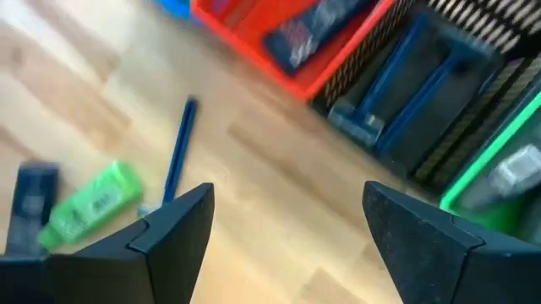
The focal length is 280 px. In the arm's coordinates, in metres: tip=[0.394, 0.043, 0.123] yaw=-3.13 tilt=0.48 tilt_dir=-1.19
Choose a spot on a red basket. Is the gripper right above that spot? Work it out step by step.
Red basket: pixel (241, 19)
Where the gripper would land: (309, 184)
Offset right in the picture ~ -0.060 m
Offset up in the picture ~ 0.150 m
Picture right, in the arm's axes = (cos(yaw), sin(yaw)) = (cos(-3.13), sin(-3.13)) = (-1.000, -0.012)
Picture up, in the arm's axes = (-sin(yaw), cos(yaw)) = (0.012, -1.000)
Move = offset right * picture right + offset up * picture up = -0.060 * (-1.000, -0.012) + 0.150 * (0.012, -1.000) = (0.062, -0.149) m
Goal = tip + move = (0.394, 0.043) + (0.062, -0.149) = (0.456, -0.106) m
Length of the move = sqrt(0.062**2 + (-0.149)**2) = 0.161 m
Lined up (within 0.02 m)? 0.161 >= 0.02, so no
